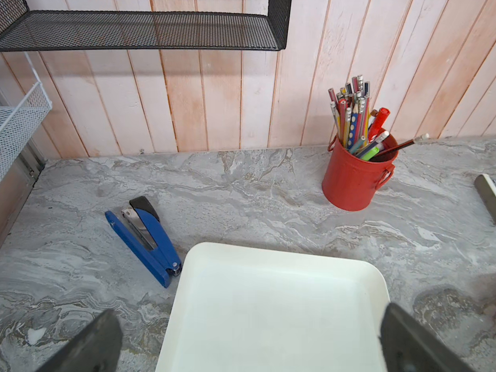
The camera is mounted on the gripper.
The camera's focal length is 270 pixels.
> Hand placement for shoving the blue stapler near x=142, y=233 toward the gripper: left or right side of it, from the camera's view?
left
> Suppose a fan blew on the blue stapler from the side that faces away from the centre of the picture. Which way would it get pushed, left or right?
right
